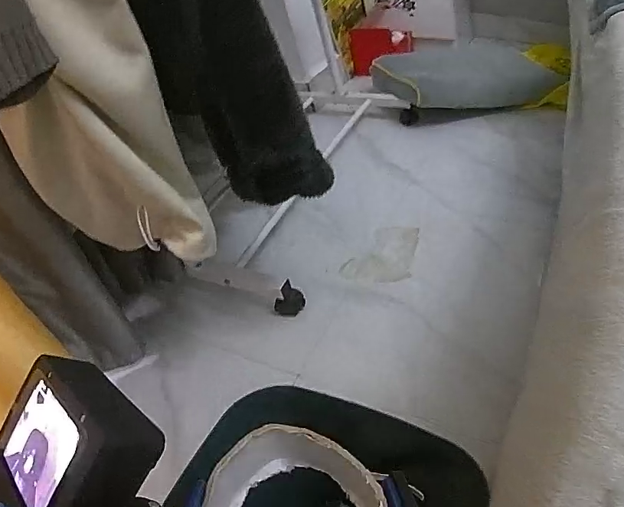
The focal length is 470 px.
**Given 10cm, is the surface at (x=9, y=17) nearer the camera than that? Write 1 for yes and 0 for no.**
0

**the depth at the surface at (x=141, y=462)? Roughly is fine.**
The camera is 15cm from the surface at (x=141, y=462).

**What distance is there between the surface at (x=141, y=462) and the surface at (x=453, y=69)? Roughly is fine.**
Around 122cm.

